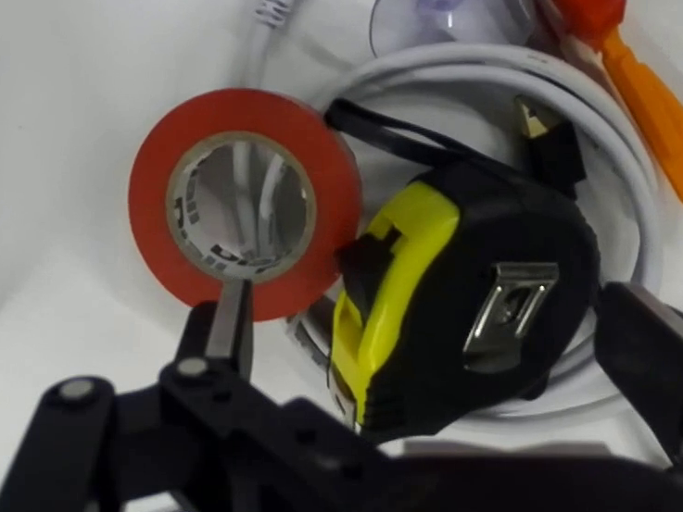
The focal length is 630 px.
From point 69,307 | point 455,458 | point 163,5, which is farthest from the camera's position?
point 69,307

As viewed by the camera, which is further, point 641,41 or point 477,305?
point 641,41

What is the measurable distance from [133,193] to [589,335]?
151 mm

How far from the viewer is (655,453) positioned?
227 mm

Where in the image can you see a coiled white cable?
(645,198)

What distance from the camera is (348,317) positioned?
0.587ft

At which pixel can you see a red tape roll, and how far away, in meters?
(158,217), 0.179 meters

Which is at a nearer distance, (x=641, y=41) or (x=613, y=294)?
(x=613, y=294)

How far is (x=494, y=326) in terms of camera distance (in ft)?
0.557

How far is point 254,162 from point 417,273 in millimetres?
70

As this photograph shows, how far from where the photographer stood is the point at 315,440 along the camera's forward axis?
0.093 metres

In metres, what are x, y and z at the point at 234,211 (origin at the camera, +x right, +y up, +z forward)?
(-0.035, 0.015, 0.205)

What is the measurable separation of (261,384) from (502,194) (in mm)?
110

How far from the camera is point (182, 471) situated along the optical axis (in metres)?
0.112

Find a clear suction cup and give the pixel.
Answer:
(410, 13)

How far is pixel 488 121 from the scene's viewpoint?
19.6 cm

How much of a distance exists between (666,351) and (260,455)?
8.8 cm

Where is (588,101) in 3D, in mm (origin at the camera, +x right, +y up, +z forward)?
(71, 45, 186)

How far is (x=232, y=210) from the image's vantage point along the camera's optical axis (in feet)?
0.672

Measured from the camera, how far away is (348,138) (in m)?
0.197
